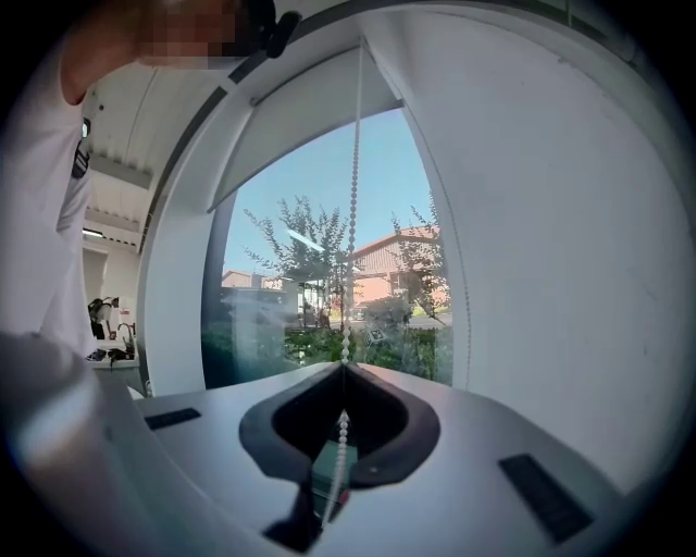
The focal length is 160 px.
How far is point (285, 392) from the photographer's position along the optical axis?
0.206 feet

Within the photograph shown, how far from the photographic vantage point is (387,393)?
0.065 meters

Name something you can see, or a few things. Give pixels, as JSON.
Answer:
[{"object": "bead chain", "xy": [352, 206]}, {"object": "roller blind", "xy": [310, 115]}]

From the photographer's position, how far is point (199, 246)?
19.24 inches
